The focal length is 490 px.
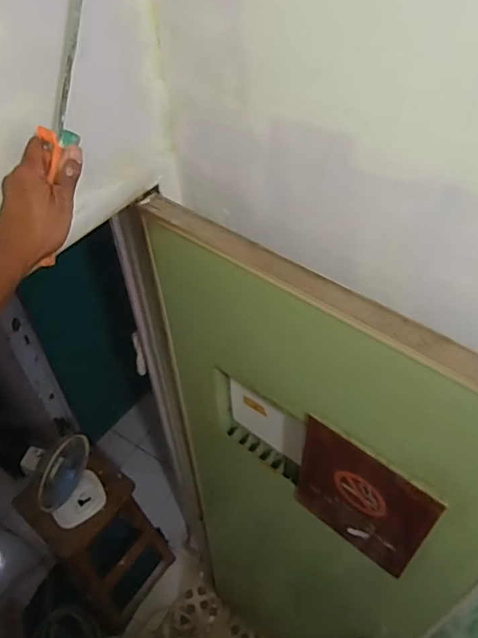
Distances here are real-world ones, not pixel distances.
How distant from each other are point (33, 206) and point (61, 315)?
2.166 meters

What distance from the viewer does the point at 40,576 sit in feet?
7.671

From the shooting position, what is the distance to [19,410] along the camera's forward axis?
8.726ft

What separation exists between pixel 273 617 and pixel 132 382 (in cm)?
136.3

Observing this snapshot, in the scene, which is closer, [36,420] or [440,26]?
[440,26]

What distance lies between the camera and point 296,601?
7.186ft

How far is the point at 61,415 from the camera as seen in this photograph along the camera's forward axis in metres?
2.411

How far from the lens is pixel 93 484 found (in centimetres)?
170.7

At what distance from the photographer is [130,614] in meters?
2.154

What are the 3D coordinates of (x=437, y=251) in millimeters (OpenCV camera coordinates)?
(231, -79, 570)

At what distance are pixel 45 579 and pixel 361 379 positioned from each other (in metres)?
2.122

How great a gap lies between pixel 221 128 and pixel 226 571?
7.405ft

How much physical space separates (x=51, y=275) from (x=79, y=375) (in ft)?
1.951

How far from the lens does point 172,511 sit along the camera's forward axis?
245.5 centimetres

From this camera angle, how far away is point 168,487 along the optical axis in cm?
254.5

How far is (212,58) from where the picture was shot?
22.99 inches

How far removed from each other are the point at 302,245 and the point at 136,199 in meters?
0.246

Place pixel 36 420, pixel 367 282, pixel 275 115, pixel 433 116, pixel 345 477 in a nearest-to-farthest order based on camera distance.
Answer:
pixel 433 116
pixel 275 115
pixel 367 282
pixel 345 477
pixel 36 420

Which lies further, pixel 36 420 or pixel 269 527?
pixel 36 420

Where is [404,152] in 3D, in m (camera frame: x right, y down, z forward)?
(0.179, -0.179, 0.526)

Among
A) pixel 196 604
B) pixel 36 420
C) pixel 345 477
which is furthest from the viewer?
pixel 36 420

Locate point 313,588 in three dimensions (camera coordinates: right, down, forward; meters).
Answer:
(0.331, 1.184, 2.181)

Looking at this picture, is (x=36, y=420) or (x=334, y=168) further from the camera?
(x=36, y=420)
